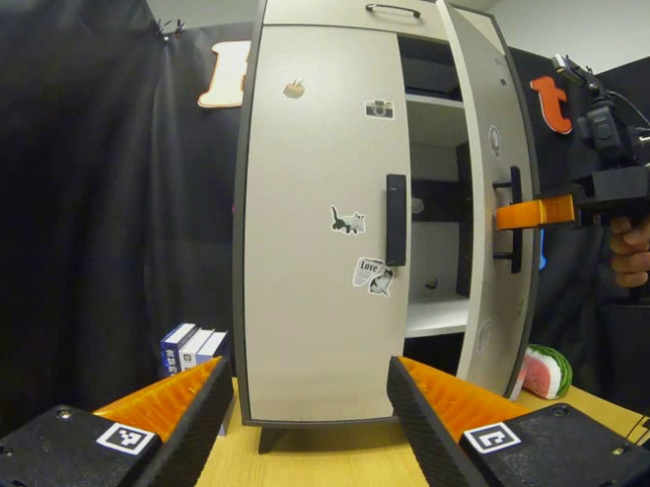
Operator: Work out which of the cabinet at 361,208 and the red-green watermelon toy at 546,371 is closer to the camera.
1. the red-green watermelon toy 2. the cabinet
Robot: 2.
Operator: Measure how far the red-green watermelon toy at 546,371 and the cabinet at 361,208 are from each other.
1. 73 cm 2. 131 cm 3. 235 cm
Robot: 1.
Operator: Please identify which of the spot at pixel 342,452 and the spot at pixel 138,82 is nearest the camera.
1. the spot at pixel 342,452 2. the spot at pixel 138,82
Robot: 1.
Operator: The spot at pixel 371,27 and the spot at pixel 456,172: which is further from the camera?
1. the spot at pixel 371,27 2. the spot at pixel 456,172
Robot: 2.
Operator: Where along the depth axis is the spot at pixel 228,340, counting from the camera?
1. 45 cm 2. 96 cm 3. 66 cm 4. 31 cm
Robot: 3.
Operator: how far away is the spot at pixel 536,150 from the camera in this shot
1. 75 cm 2. 46 cm 3. 28 cm
Robot: 1.
Operator: The spot at pixel 138,82 and the spot at pixel 521,100: distance?
1. 56 cm 2. 96 cm
Robot: 2.
